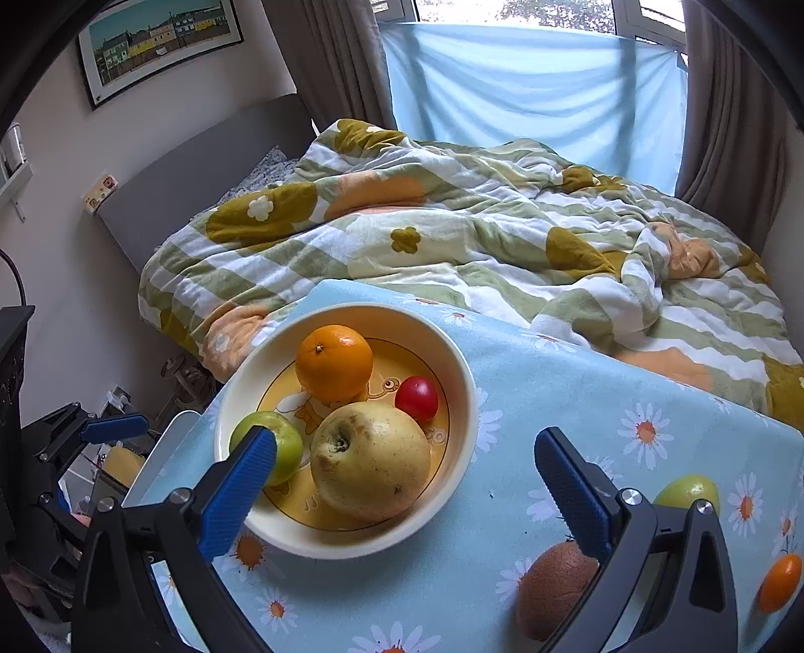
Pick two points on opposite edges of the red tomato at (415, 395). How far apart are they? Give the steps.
Actual size ≈ 3.0 cm
Edge pixels: (400, 385), (437, 409)
Apparent size = √((437 - 400)² + (409 - 385)²) = 44 px
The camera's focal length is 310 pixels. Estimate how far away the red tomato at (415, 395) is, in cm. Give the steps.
Distance from the camera = focal length · actual size / apparent size = 310 · 3.0 / 44 = 21.1 cm
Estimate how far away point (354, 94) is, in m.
1.02
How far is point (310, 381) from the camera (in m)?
0.21
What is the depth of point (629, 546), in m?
0.04
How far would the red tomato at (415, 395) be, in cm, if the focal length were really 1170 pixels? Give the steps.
Distance from the camera = focal length · actual size / apparent size = 1170 · 3.0 / 44 = 79.8 cm
